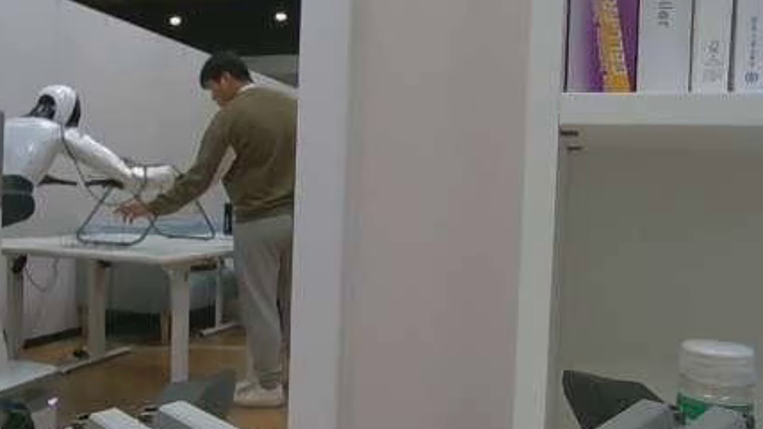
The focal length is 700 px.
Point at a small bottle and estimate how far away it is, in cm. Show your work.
Pixel: (715, 369)
Opposite edges: (680, 380), (756, 380)
Size in the image = 756 − 680 = 76 px
True size ≈ 4.0 cm
Distance = focal length × true size ÷ size in the image = 700 × 4.0 ÷ 76 = 36.8 cm
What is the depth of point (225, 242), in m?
3.44
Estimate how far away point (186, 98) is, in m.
5.39
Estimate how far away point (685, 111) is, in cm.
37.0
